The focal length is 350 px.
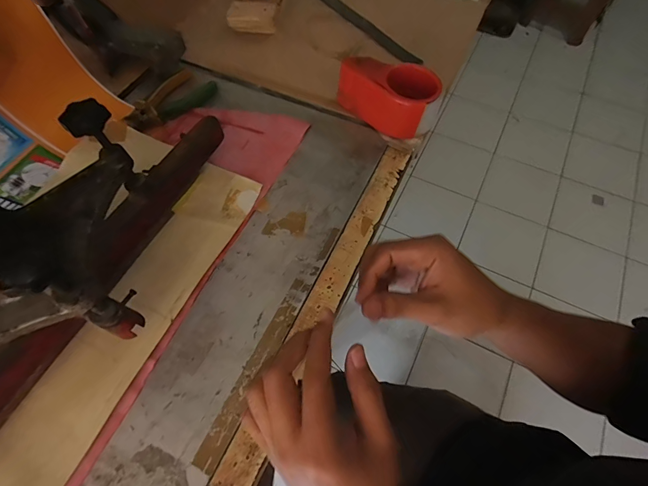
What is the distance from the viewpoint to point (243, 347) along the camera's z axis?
0.359 metres

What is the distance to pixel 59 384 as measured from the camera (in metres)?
0.341

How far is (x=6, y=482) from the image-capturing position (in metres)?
0.304

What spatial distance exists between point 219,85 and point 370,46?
0.856 ft

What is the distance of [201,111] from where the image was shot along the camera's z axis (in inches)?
20.61

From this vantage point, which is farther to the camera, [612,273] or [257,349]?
[612,273]

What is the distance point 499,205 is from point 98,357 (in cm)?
158.8

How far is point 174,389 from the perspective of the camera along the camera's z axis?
341 mm

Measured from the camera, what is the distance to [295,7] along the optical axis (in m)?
0.625

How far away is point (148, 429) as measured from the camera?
1.069 ft

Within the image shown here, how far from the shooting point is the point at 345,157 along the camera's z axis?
18.96 inches

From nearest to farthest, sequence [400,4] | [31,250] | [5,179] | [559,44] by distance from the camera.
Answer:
1. [31,250]
2. [5,179]
3. [400,4]
4. [559,44]

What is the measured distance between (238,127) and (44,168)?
0.265 m

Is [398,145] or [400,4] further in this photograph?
[400,4]

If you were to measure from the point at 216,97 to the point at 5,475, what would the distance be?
503 mm

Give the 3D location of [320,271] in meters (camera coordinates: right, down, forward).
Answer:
(-0.004, 0.033, 0.399)

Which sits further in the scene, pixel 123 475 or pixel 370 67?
pixel 370 67

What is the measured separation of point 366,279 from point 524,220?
1.502 metres

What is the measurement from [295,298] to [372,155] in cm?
22.6

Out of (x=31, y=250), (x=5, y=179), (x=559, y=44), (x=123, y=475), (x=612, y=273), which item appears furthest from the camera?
(x=559, y=44)

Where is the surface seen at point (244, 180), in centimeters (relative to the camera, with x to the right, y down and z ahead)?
(-10.3, -8.2, 45.4)

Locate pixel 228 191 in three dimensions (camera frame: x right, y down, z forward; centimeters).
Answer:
(-12.3, -6.6, 44.7)

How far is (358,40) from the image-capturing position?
596 mm
